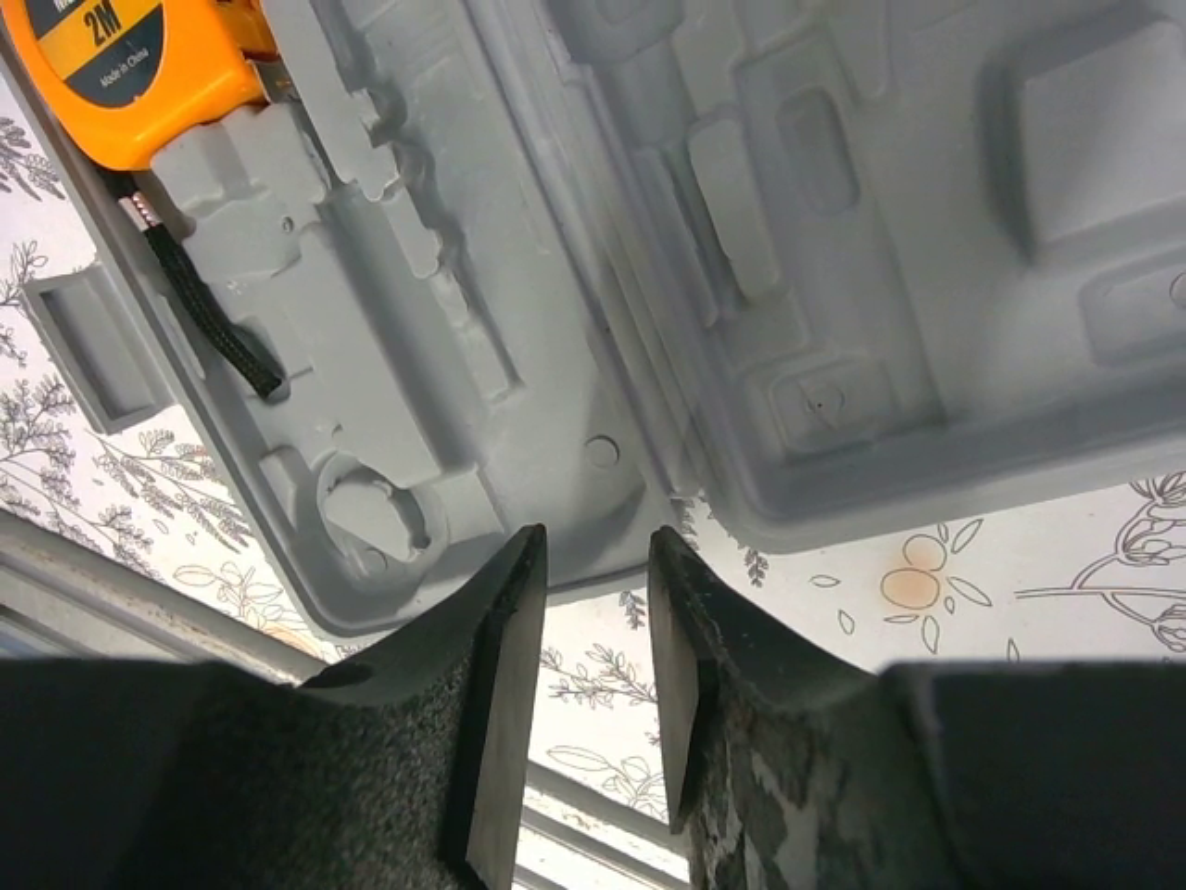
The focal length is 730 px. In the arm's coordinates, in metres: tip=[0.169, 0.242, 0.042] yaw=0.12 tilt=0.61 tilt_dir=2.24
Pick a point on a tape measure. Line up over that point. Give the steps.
Tape measure: pixel (130, 73)
Going straight down, the gripper lands at: (633, 496)
Error right in the image ≈ -0.114 m
Error up in the image ≈ 0.093 m
Image right, in the arm's axes = (cos(yaw), sin(yaw)) = (cos(0.12), sin(0.12)) = (0.993, 0.120)
Image up, in the arm's axes = (-sin(yaw), cos(yaw)) = (-0.120, 0.993)
Move = error right × image right + error up × image up = -0.114 × (0.993, 0.120) + 0.093 × (-0.120, 0.993) = (-0.124, 0.079) m
New position = tip + move = (0.169, 0.242) + (-0.124, 0.079) = (0.045, 0.321) m
Distance to move = √((-0.124)² + 0.079²) = 0.147 m
Already lined up (within 0.02 m)? 0.147 ≥ 0.02, so no
